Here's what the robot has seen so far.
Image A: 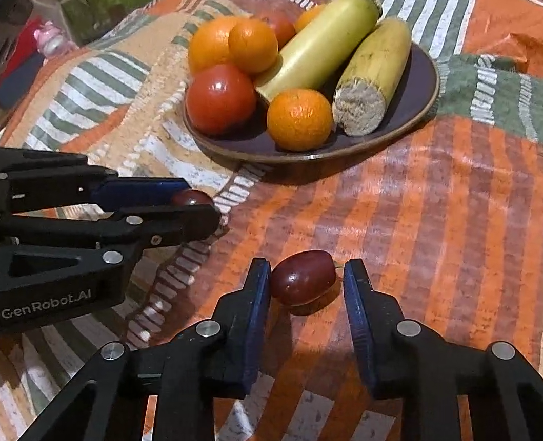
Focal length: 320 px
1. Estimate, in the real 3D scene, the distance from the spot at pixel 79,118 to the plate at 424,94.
Approximately 32.1 cm.
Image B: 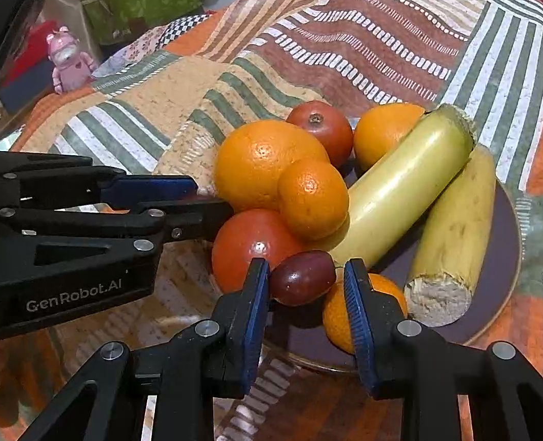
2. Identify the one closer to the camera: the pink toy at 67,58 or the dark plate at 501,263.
The dark plate.
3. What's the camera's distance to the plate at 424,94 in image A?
Approximately 17.1 cm.
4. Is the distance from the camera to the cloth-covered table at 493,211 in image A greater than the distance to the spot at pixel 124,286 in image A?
Yes.
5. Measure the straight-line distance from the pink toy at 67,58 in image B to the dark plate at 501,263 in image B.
Approximately 96.4 cm.
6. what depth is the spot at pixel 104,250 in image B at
Approximately 8.9 cm.
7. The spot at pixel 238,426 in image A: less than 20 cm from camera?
Yes.
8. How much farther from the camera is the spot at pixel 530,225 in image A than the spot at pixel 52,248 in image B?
4.5 cm.
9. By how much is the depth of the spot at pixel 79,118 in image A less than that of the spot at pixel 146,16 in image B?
79.2 cm.
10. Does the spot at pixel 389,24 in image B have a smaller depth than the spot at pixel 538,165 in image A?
No.
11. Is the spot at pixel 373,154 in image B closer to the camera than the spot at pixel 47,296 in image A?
No.
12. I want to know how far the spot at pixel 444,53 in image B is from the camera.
Approximately 26.5 cm.
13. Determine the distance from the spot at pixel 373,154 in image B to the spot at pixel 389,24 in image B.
Approximately 19.4 cm.
